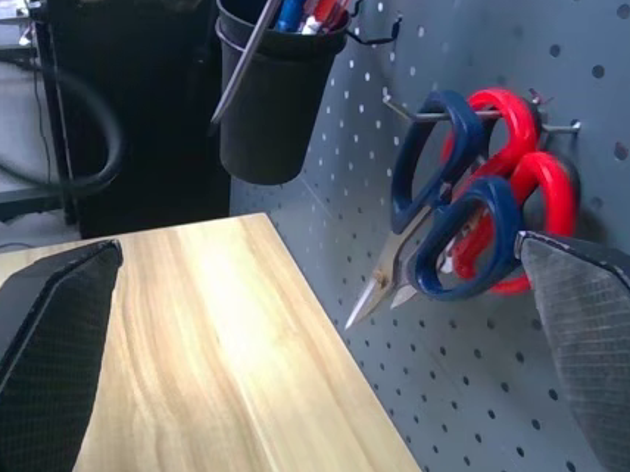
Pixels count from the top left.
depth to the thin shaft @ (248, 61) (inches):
12.4
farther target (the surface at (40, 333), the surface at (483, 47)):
surface at (483, 47)
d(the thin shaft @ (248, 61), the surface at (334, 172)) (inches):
6.5
